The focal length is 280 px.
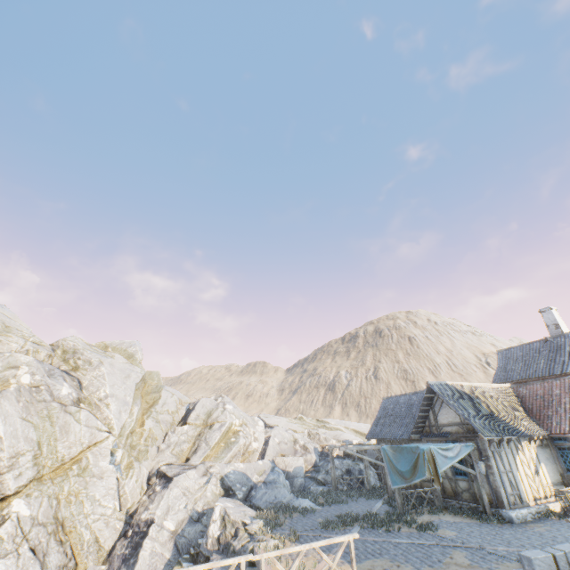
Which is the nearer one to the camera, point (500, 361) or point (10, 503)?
point (10, 503)

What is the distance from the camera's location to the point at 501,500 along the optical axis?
529 inches

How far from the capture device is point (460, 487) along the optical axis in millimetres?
15297

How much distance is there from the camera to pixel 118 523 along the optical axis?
16.2 metres

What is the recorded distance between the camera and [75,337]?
2383 centimetres

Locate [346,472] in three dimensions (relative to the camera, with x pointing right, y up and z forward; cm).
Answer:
(504, -1526, 2320)

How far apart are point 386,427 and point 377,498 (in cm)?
477

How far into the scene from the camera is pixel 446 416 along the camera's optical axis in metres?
16.9

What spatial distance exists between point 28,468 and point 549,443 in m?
28.3

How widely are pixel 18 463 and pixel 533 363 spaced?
3418 centimetres

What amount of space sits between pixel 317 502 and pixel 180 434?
11.5 metres

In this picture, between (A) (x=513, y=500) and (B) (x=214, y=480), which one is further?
(B) (x=214, y=480)

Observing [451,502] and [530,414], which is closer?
[451,502]

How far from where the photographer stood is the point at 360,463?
2434 cm

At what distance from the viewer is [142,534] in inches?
603

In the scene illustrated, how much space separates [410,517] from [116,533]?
15.8 meters

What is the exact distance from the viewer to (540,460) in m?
15.4

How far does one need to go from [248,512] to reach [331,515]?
173 inches

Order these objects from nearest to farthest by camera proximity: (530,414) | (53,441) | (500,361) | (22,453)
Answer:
(22,453) → (53,441) → (530,414) → (500,361)

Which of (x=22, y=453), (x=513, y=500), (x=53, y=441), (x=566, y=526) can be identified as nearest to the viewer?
(x=566, y=526)

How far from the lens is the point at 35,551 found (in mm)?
13133

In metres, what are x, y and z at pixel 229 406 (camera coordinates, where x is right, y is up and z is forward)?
(-5.08, -11.10, 26.02)

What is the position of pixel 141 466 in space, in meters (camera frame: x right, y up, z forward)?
(-9.63, -12.13, 19.08)
